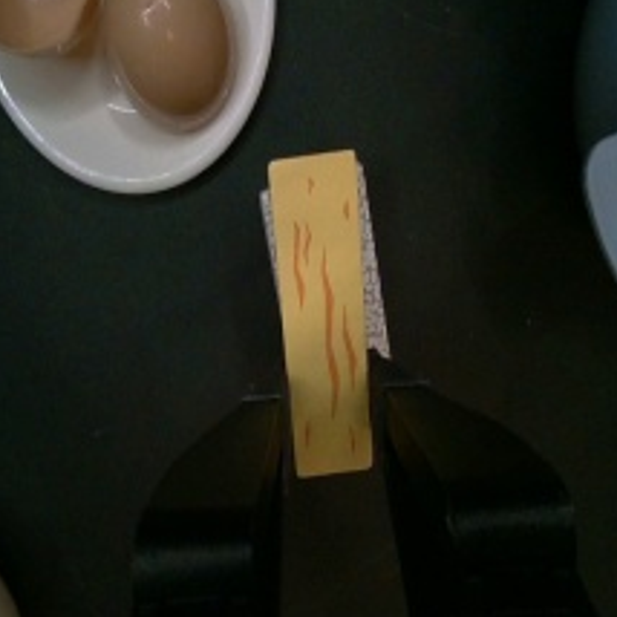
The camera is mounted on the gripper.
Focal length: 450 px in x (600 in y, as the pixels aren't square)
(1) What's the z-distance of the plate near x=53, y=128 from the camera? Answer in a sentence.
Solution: The plate near x=53, y=128 appears at a camera distance of 17.1 cm.
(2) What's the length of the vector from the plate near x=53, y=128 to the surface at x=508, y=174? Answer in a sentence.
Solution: The estimated distance from the surface at x=508, y=174 to the plate near x=53, y=128 is 18.8 cm.
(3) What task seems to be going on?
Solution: A gripper seems to be picking up or placing a yellow rectangular block with orange streaks.
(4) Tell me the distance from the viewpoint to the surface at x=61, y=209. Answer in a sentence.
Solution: The surface at x=61, y=209 has a depth from the camera of 18.2 cm.
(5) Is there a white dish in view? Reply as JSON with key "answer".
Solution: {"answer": "yes"}
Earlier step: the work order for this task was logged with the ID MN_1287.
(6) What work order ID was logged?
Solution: The logged work order ID was MN_1287.
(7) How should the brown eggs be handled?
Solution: Grip them gently and slowly, since they look smooth and could slip or break.
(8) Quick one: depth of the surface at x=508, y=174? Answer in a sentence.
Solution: The surface at x=508, y=174 appears at a camera distance of 19.9 cm.
